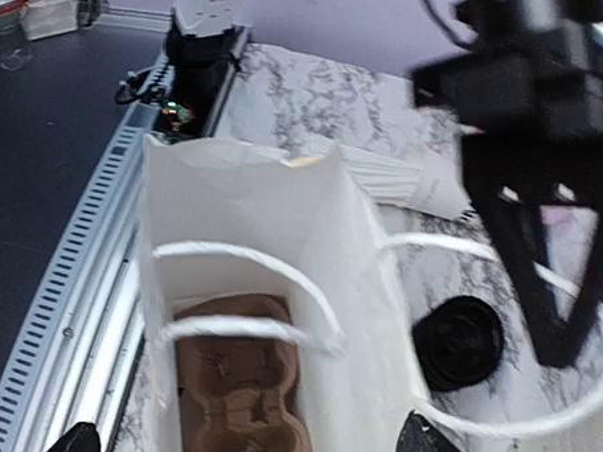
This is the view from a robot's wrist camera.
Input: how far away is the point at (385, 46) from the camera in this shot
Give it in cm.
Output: 79.0 cm
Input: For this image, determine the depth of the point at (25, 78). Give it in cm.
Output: 61.1 cm
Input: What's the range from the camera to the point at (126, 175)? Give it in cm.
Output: 54.2 cm
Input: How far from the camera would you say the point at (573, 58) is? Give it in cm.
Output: 9.6 cm
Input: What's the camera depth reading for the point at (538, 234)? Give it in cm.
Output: 15.8 cm
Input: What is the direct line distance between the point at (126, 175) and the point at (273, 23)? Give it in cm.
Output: 42.0 cm
